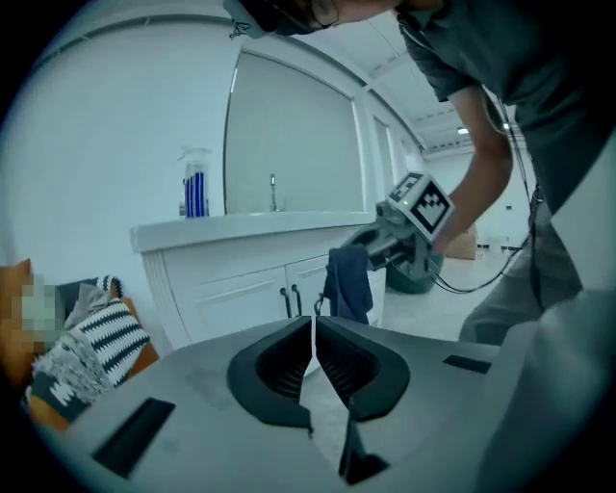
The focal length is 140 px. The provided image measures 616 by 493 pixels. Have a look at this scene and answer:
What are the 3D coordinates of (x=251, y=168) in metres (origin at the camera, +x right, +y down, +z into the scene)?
(-0.425, -0.567, 0.956)

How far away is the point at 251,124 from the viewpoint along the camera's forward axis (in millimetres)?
903

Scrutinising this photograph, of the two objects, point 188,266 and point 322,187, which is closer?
point 188,266

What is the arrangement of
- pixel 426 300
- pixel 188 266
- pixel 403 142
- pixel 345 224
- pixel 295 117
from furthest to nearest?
pixel 403 142 → pixel 426 300 → pixel 295 117 → pixel 345 224 → pixel 188 266

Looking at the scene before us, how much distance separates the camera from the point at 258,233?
33.1cm

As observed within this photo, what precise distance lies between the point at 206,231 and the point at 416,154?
4.25 meters

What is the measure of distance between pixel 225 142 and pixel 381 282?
144.4 centimetres

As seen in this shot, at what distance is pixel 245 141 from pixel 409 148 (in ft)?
11.39

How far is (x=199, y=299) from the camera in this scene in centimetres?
28.8

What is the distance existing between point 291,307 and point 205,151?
90.0cm

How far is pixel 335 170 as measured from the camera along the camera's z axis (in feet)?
4.71

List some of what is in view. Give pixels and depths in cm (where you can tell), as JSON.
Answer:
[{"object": "cloth", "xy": [347, 280]}, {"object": "striped cushion", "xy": [97, 342]}, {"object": "black handles", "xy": [287, 300], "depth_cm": 43.5}]

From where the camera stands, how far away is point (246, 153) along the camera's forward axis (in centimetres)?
92.2

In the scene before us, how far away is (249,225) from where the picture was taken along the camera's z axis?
1.041 feet

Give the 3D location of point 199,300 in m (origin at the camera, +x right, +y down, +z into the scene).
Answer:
(-0.262, 0.131, 0.287)

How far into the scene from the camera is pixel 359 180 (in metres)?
1.69

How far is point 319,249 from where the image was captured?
0.50m

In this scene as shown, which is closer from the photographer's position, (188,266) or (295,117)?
(188,266)
